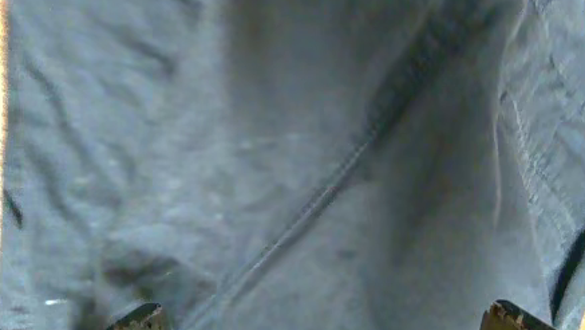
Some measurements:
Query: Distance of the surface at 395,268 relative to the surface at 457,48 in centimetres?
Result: 11.2 cm
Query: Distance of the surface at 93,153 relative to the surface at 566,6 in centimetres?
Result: 29.0 cm
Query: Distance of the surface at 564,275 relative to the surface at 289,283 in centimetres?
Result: 20.6 cm
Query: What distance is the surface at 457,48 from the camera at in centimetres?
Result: 20.9 cm
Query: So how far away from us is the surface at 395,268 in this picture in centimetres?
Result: 20.7 cm
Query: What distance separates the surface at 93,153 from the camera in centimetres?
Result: 23.6 cm
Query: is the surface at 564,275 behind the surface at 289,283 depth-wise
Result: yep
